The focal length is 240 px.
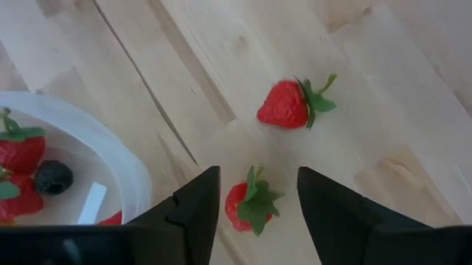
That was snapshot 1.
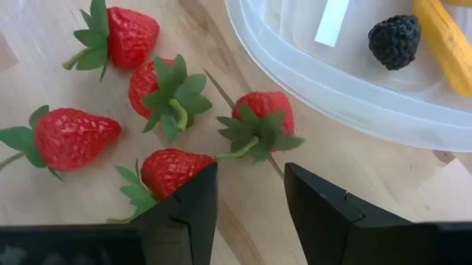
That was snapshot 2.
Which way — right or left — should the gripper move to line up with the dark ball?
right

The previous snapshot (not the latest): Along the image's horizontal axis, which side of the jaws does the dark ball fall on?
left

